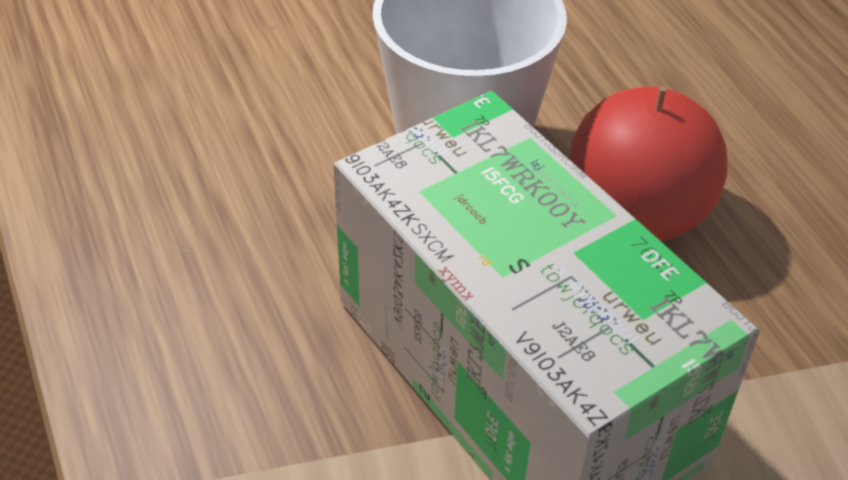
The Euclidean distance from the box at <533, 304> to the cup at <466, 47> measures 18 cm.
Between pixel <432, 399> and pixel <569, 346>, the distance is 8 cm.
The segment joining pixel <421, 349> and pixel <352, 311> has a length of 5 cm.
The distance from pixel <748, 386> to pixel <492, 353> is 12 cm.
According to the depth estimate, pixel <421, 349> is 41 cm from the camera.
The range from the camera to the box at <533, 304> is 36 cm.
